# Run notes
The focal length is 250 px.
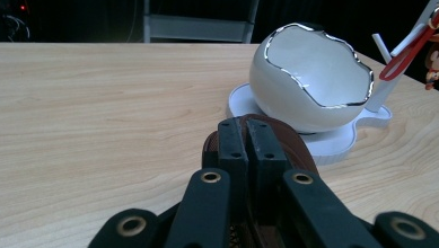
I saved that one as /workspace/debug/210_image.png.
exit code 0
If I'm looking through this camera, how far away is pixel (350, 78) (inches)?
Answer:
Somewhere near 11.8 in.
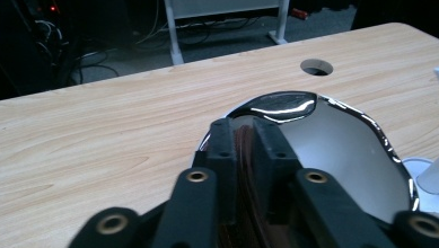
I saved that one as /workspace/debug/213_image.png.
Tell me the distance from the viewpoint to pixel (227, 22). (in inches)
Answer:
Somewhere near 80.1 in.
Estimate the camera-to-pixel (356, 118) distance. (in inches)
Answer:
Roughly 6.3 in from the viewpoint.
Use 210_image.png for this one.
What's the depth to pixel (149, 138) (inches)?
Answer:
It's roughly 10.2 in from the lens.
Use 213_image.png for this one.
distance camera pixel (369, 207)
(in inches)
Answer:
It's roughly 6.3 in from the lens.
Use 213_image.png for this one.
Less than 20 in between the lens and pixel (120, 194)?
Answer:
yes
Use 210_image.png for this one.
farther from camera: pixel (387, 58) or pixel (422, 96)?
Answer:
Pixel (422, 96), I'd say.
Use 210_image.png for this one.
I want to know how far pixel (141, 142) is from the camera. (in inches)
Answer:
Its depth is about 10.0 in.
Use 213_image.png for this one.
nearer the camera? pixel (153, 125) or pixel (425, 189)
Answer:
Pixel (425, 189) is nearer the lens.
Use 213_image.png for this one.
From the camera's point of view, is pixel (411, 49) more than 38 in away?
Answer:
no
